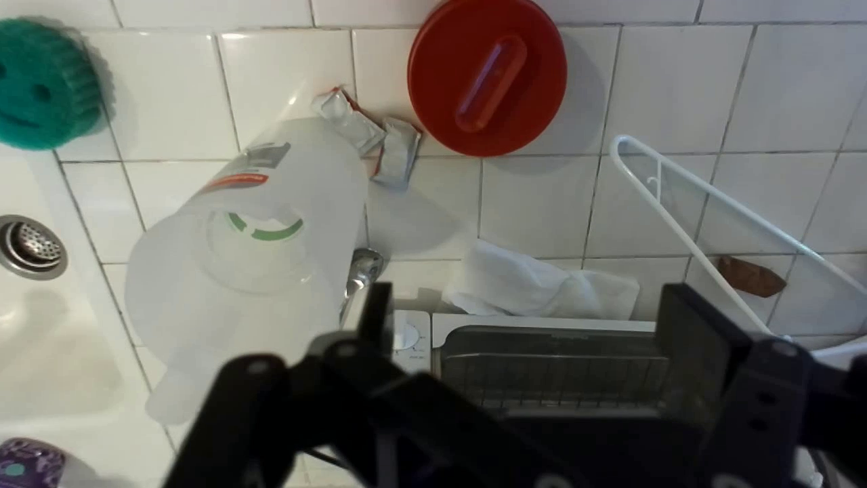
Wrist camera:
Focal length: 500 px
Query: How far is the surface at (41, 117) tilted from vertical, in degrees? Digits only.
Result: 88
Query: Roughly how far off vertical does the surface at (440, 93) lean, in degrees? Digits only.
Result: 82
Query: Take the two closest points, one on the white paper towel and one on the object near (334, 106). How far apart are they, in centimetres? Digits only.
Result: 14.0
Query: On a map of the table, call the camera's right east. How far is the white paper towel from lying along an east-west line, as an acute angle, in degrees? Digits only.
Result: 15
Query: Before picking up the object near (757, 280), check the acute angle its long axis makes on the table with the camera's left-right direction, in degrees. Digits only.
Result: 16
